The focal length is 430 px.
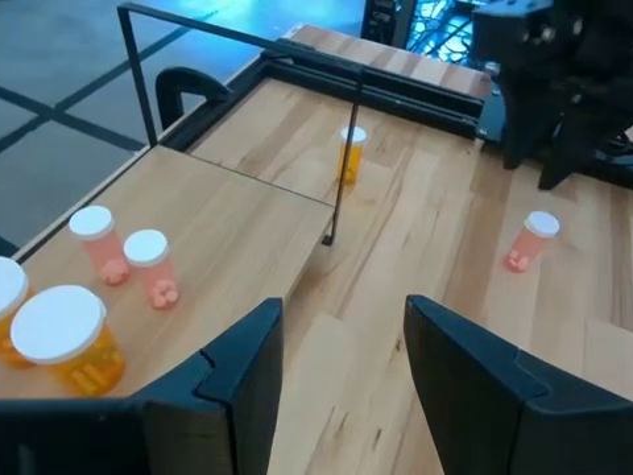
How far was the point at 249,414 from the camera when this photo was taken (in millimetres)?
68

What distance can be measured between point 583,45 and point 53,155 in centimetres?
189.6

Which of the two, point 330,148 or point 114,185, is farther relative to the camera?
point 330,148

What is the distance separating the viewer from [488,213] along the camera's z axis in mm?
471

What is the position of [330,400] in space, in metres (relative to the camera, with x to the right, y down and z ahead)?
(0.010, 0.124, 0.323)

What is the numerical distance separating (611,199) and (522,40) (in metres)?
0.335

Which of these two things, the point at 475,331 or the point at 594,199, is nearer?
the point at 475,331

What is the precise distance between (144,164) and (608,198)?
0.517 metres

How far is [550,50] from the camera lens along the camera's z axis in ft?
0.896

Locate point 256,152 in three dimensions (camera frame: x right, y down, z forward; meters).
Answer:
(-0.072, -0.101, 0.506)

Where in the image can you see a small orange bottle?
(350,149)

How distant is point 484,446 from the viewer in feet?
0.223

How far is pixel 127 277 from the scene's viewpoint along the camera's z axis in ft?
1.047

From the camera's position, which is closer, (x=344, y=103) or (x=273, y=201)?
(x=273, y=201)

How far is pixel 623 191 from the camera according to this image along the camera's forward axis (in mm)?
514

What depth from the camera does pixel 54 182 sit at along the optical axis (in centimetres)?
159.5

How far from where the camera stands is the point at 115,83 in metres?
2.069

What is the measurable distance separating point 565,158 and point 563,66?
0.065 m
